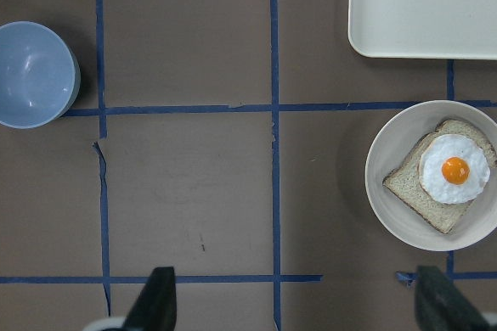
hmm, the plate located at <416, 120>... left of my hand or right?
Right.
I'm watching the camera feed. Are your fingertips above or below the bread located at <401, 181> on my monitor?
Below.
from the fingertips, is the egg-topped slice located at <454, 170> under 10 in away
No.
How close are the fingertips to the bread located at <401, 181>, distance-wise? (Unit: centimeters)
40.1 cm.
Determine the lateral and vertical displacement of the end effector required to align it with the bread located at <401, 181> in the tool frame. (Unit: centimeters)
Right 17.0 cm, down 4.4 cm.
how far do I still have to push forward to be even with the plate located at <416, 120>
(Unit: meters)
0.375 m.
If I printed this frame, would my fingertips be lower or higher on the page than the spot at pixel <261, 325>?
Higher.
